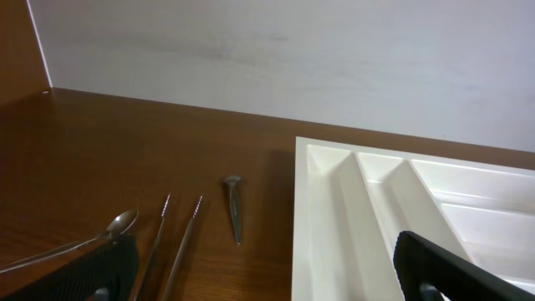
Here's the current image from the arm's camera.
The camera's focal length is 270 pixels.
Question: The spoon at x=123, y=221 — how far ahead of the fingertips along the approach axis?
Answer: The spoon at x=123, y=221: 16.9 centimeters.

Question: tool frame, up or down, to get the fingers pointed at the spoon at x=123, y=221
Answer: Move the gripper down.

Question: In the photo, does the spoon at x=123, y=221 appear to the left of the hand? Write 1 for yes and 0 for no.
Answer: 1

